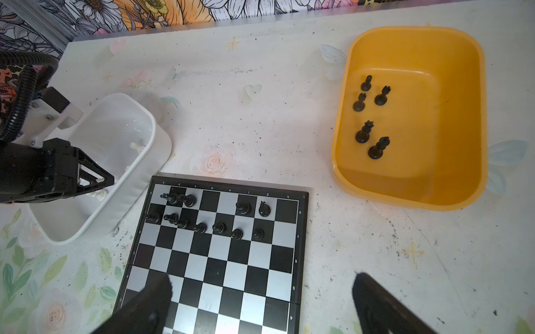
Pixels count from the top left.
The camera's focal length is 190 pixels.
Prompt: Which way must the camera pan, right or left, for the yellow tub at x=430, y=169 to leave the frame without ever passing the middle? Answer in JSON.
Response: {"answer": "left"}

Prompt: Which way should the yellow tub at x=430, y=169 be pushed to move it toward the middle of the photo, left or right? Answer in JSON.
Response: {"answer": "left"}

